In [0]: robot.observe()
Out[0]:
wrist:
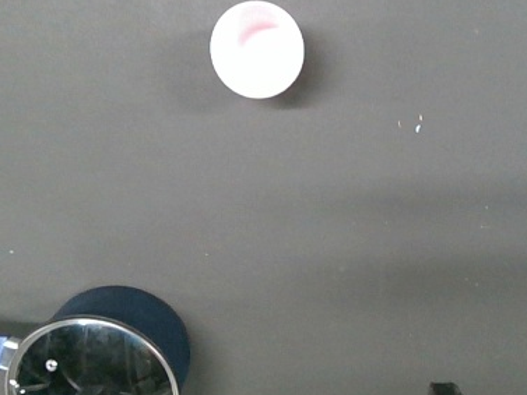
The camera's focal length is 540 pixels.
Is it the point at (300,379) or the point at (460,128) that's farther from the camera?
the point at (300,379)
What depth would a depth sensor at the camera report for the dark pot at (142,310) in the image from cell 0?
approx. 56.3 centimetres
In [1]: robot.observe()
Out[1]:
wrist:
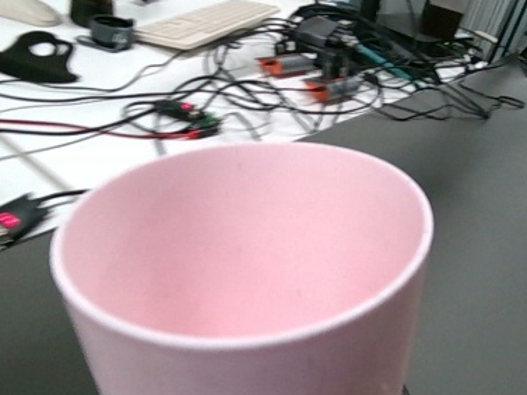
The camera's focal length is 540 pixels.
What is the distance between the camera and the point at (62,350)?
approx. 39.8 centimetres
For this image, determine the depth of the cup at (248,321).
approx. 15.2 centimetres
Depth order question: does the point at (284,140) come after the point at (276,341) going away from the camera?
yep
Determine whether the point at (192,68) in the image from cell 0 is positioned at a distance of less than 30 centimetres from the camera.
nope
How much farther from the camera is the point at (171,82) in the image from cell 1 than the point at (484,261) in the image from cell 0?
29.6 centimetres
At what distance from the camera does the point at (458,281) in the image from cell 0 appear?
approx. 56.4 centimetres
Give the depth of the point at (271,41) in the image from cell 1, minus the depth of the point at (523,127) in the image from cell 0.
60.1 centimetres
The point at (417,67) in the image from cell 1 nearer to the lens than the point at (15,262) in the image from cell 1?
nope
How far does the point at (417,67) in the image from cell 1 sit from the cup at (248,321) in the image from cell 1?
approx. 104.3 centimetres
